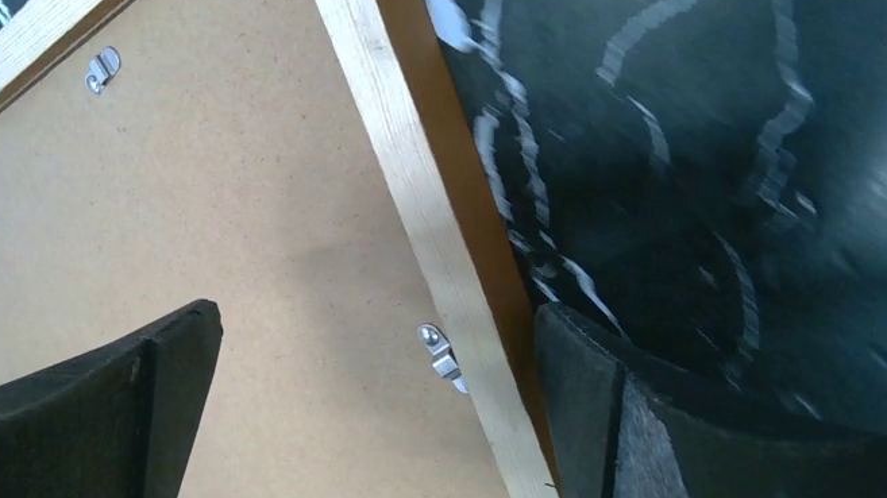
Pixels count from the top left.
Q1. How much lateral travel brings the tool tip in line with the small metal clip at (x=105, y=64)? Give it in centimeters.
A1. left 9.1 centimeters

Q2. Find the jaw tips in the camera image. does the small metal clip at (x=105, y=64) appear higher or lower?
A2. higher

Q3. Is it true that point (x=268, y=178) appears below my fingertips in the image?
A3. no

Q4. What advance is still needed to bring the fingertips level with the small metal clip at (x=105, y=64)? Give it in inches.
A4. 3.6 inches

